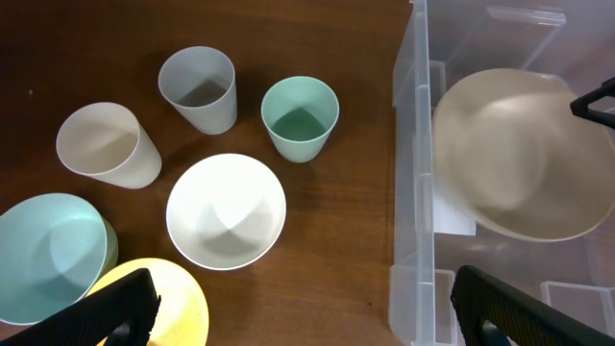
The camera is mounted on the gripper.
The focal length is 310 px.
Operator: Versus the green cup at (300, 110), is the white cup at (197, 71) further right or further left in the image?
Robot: left
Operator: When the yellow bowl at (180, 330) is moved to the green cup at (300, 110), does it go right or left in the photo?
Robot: right
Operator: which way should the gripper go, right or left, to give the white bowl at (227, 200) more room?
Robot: right
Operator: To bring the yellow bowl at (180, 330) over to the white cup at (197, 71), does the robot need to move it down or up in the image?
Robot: up
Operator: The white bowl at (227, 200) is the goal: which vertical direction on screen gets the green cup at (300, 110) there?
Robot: down
